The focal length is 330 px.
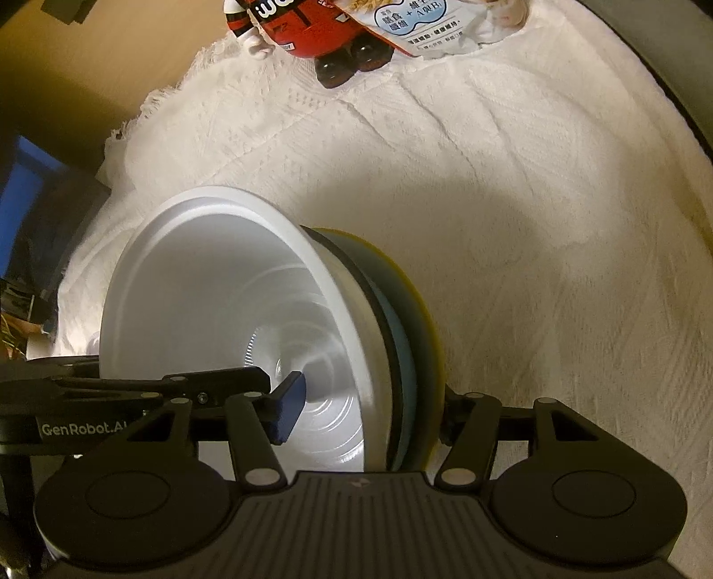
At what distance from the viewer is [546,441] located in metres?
0.06

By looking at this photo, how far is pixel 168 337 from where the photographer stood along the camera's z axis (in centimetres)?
13.8

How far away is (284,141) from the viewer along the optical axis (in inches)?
12.17

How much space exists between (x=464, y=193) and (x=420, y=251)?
47 mm

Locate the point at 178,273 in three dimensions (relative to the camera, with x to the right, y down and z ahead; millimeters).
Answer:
(-78, -11, 128)

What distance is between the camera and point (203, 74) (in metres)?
0.34

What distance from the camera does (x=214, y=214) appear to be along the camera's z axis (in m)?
0.11

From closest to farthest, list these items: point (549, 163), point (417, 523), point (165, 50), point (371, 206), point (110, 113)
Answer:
1. point (417, 523)
2. point (549, 163)
3. point (371, 206)
4. point (165, 50)
5. point (110, 113)

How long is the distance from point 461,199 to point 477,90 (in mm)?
100

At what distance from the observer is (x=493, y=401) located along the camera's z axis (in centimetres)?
8.8

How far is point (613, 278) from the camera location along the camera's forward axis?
13.5cm

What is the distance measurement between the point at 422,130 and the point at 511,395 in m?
0.19

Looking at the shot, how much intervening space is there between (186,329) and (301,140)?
0.751 ft

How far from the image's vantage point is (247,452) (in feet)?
0.20

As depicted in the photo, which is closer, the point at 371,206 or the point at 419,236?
the point at 419,236

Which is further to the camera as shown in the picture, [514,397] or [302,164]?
[302,164]

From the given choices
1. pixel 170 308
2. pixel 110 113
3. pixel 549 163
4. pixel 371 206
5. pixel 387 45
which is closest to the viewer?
pixel 170 308

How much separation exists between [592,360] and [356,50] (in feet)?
1.08

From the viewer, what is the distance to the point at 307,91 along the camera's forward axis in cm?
32.2

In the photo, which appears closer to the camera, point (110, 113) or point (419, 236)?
point (419, 236)

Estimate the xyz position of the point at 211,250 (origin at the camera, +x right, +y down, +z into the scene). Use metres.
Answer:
(-0.060, -0.019, 0.125)

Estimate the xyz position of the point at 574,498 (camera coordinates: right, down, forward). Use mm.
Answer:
(38, 36, 43)

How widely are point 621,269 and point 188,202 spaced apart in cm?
19.7
